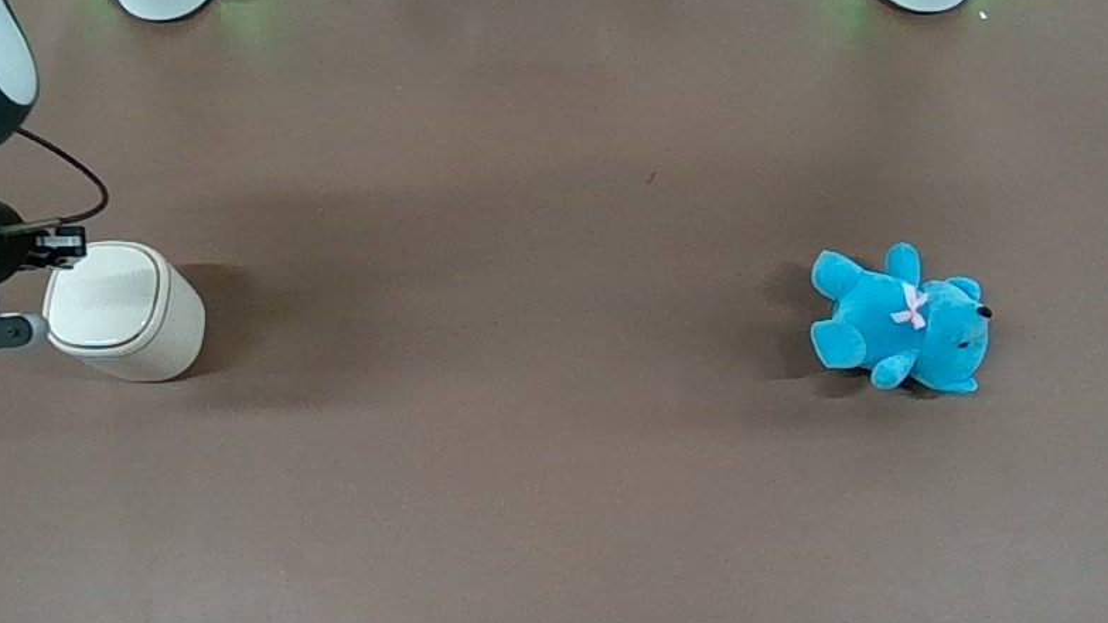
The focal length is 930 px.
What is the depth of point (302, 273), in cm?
116.0
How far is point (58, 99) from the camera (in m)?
1.25
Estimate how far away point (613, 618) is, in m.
1.01
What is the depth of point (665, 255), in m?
1.16
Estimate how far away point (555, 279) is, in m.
1.15
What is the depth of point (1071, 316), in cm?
112.0
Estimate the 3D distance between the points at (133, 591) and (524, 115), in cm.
73.6
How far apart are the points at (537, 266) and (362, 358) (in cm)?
24.0
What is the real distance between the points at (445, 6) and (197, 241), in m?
0.46
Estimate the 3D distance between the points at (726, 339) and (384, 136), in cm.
51.4
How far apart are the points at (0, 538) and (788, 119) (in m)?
1.08
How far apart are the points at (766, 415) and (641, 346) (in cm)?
16.5
